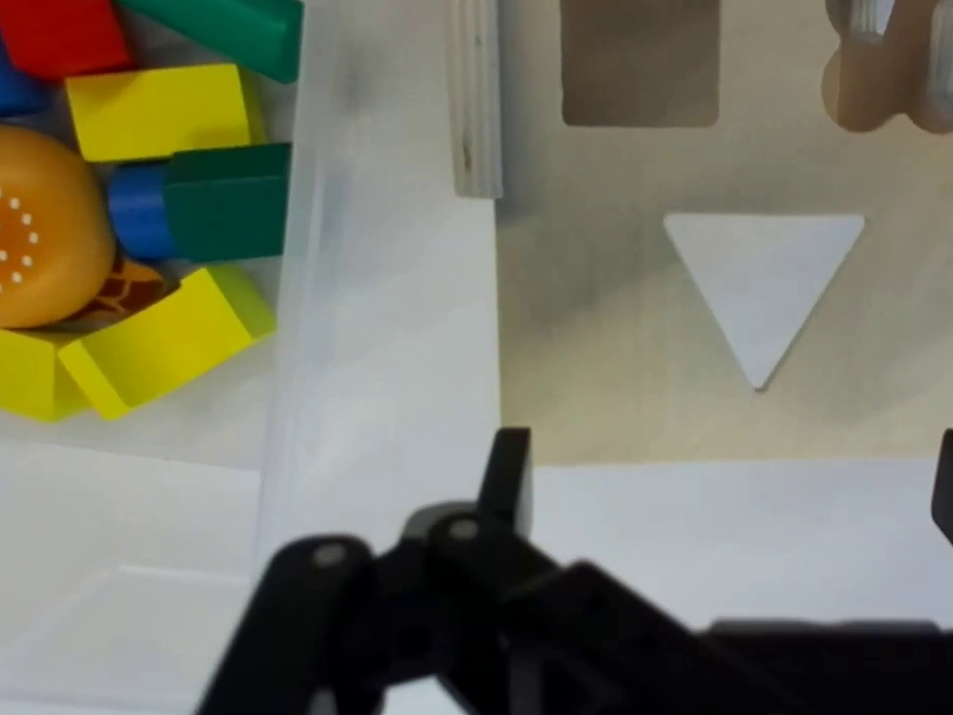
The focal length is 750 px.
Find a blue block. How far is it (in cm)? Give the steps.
Position in the image: (135, 193)
Endpoints: (134, 166), (146, 260)
Size in the image = √((146 - 134)² + (260 - 166)²) = 95 px
Real size ≈ 3.2 cm
Distance from the camera = focal length · real size / size in the image = 750 · 3.2 / 95 = 25.3 cm
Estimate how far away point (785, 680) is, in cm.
8.6
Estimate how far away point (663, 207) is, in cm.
16.9
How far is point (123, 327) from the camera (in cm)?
26.3
